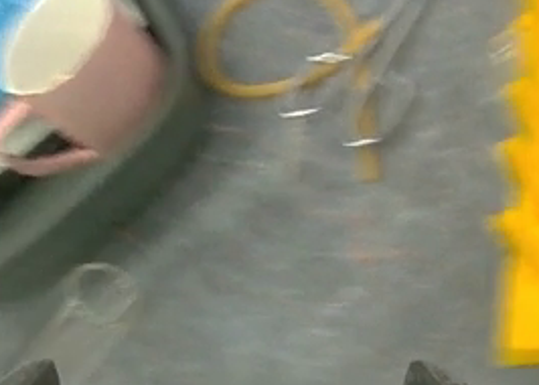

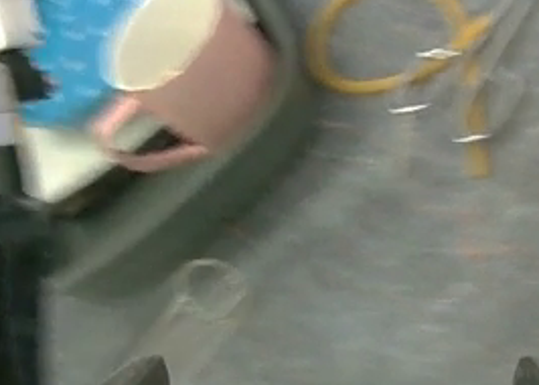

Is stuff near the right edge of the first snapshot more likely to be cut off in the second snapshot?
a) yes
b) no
a

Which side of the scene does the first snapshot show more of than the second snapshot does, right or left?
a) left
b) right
b

